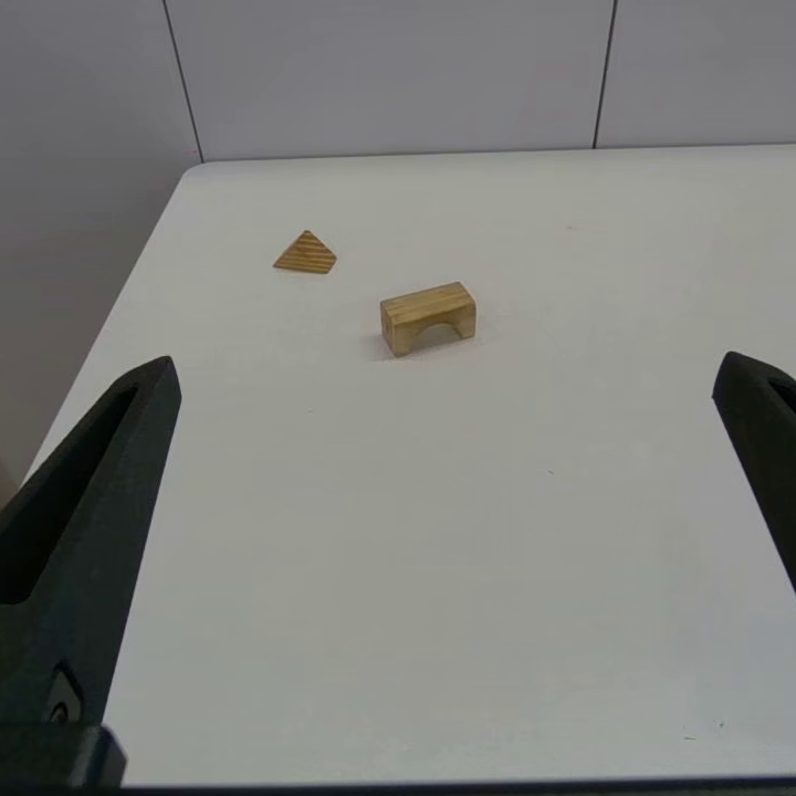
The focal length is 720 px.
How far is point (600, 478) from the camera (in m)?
0.408
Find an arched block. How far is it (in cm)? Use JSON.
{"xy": [429, 320], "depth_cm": 48.0}
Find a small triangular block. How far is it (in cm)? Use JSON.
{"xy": [304, 253], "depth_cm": 58.7}
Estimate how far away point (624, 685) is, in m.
0.321
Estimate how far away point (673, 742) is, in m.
0.302
